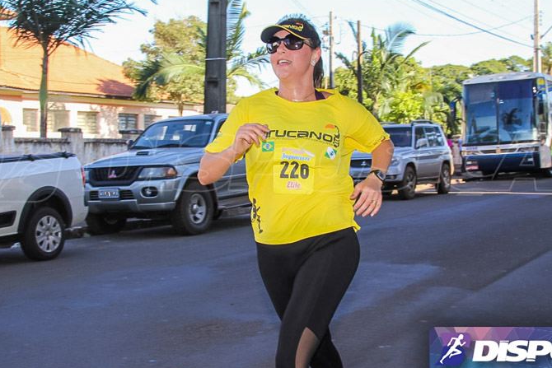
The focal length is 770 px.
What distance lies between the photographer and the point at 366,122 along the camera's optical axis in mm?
3500

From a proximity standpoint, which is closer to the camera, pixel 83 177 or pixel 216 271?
pixel 216 271

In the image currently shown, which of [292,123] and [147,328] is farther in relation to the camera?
[147,328]

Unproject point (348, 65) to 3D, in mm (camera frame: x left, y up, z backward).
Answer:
(-2982, 4851, -31266)

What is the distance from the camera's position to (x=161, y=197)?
11.4 m

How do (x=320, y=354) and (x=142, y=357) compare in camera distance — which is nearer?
(x=320, y=354)

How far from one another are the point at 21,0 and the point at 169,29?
2214 cm

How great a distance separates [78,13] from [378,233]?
860 centimetres

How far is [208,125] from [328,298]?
9.84m

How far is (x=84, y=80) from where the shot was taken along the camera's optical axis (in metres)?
35.7

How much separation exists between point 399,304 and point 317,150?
3782 mm

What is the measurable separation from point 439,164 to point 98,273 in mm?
12729

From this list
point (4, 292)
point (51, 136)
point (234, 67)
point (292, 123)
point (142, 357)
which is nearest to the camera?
point (292, 123)

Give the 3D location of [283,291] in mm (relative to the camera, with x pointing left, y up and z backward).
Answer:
(-31, -459, -3326)

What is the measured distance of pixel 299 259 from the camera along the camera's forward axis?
3.24 m

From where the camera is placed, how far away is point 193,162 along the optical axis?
38.8 ft

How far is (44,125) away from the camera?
58.1 feet

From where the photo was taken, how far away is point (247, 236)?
11540 mm

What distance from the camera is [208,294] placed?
23.9ft

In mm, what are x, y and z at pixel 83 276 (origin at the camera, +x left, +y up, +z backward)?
(2079, -996, -8450)

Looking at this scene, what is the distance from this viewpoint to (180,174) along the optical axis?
38.0 feet

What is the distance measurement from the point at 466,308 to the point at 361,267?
7.60 feet

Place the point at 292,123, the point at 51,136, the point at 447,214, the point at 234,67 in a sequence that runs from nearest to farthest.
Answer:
the point at 292,123 < the point at 447,214 < the point at 234,67 < the point at 51,136
